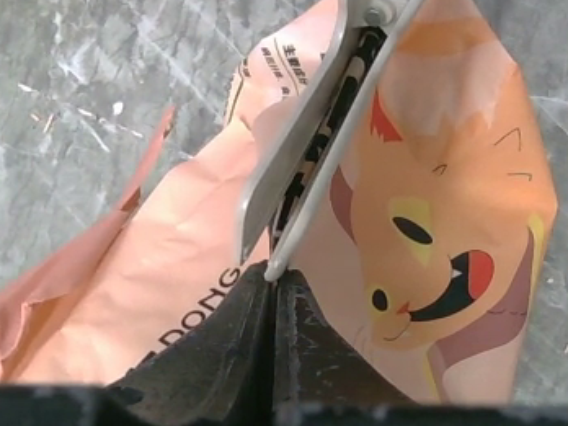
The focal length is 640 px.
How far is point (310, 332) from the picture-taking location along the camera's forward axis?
10.1cm

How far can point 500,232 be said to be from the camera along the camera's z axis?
0.663 ft

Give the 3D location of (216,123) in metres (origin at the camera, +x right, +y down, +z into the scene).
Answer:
(-0.033, -0.044, 0.316)

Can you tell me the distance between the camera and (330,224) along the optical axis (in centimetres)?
16.4

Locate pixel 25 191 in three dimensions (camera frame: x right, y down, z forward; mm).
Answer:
(-133, -11, 332)

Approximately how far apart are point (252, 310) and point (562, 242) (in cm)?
20.3

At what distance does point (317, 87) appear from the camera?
0.14 meters

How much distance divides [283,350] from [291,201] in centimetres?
4.9

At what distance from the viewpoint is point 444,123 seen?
197 millimetres

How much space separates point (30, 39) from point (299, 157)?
0.27 metres

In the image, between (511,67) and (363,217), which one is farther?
(511,67)

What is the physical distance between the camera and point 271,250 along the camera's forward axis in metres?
0.14

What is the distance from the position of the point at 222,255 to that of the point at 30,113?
19.2cm

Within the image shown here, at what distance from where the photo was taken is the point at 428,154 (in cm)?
19.6

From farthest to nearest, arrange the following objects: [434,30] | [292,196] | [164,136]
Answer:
[164,136], [434,30], [292,196]

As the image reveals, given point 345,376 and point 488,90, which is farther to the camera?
point 488,90

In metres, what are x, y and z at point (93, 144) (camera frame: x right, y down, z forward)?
(-0.097, -0.035, 0.328)

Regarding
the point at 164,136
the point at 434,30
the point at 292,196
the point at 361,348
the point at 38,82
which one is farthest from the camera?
the point at 38,82

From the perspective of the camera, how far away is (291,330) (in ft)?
0.33

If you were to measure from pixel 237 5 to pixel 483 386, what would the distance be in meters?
0.22

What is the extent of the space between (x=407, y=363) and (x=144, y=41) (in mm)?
225

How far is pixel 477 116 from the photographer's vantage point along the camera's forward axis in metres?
0.20

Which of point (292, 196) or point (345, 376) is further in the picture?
point (292, 196)
